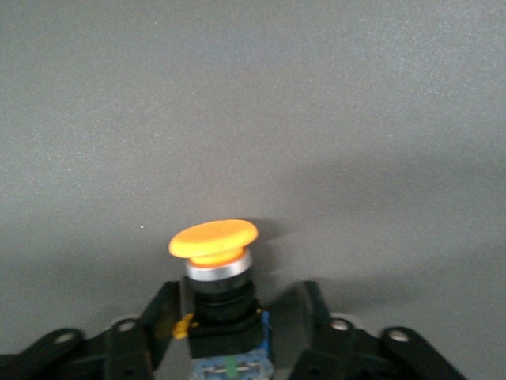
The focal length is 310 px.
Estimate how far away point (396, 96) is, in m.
0.145
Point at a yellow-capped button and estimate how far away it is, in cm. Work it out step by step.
Location: (213, 245)
Edge pixels: (172, 254), (258, 233)
Size in the image = sqrt((258 - 172)^2 + (254 - 233)^2) = 89 px
Actual size: about 3.9 cm
Depth = focal length * actual size / size in the image = 310 * 3.9 / 89 = 13.6 cm
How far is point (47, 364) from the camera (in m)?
0.092
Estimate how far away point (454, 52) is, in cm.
14.2
